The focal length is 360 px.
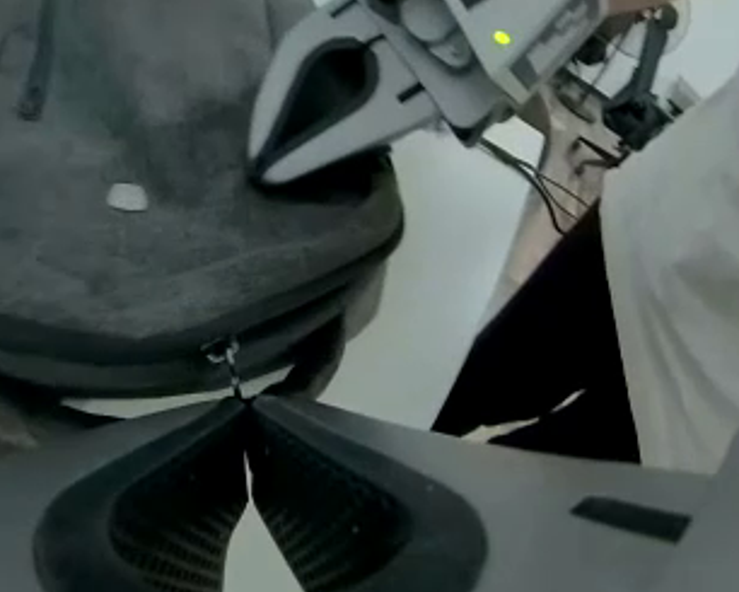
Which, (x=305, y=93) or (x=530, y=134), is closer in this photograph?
(x=305, y=93)

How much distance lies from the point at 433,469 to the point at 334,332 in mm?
106

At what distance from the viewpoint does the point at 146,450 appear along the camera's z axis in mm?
69

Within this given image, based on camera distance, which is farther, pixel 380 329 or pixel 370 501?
pixel 380 329

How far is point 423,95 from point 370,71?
0.099ft

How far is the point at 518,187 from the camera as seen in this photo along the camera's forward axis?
33.8 cm

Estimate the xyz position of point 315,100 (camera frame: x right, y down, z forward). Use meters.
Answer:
(-0.026, -0.109, 0.185)

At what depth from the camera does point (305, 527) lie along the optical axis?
0.093 m

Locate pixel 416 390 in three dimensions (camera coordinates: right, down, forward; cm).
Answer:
(2.6, 5.0, 20.5)

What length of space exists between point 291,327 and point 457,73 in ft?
0.444

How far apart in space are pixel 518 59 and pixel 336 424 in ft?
0.452

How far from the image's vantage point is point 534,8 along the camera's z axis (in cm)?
10.8

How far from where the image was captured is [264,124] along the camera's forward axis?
7.08 inches

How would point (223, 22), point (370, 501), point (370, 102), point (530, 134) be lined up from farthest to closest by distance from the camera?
point (530, 134) > point (223, 22) > point (370, 102) > point (370, 501)

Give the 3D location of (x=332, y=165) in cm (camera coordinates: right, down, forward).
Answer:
(-1.7, -6.8, 18.3)

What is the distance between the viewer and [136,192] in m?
0.154

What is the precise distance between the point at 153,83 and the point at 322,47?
0.107 meters

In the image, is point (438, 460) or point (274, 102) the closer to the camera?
point (438, 460)

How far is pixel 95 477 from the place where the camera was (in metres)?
0.056

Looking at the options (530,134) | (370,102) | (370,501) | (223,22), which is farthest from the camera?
(530,134)

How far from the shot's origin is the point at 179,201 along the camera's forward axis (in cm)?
16.6

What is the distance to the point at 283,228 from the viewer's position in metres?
0.182

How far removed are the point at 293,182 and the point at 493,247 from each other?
0.539ft
